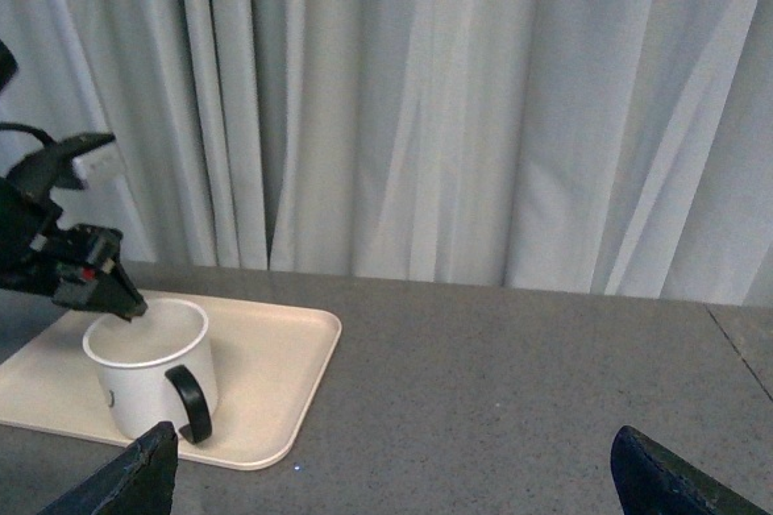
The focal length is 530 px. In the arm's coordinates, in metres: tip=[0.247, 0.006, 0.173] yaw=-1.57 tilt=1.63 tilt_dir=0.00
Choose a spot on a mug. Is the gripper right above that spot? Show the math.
Mug: pixel (145, 374)
Going straight down, the gripper lands: below the picture
Offset right in the picture ≈ -0.164 m
Offset up in the picture ≈ 0.250 m
Picture right, in the arm's axes = (cos(yaw), sin(yaw)) = (cos(-1.57), sin(-1.57)) = (0.001, -1.000)
Picture up, in the arm's axes = (-sin(yaw), cos(yaw)) = (1.000, 0.001)
Move = offset right × picture right + offset up × picture up = -0.164 × (0.001, -1.000) + 0.250 × (1.000, 0.001) = (0.250, 0.164) m
Goal = tip + move = (0.247, 0.006) + (0.250, 0.164) = (0.497, 0.170) m
Length of the move = √(0.250² + 0.164²) = 0.299 m
Lined up (within 0.02 m)? 0.299 ≥ 0.02, so no
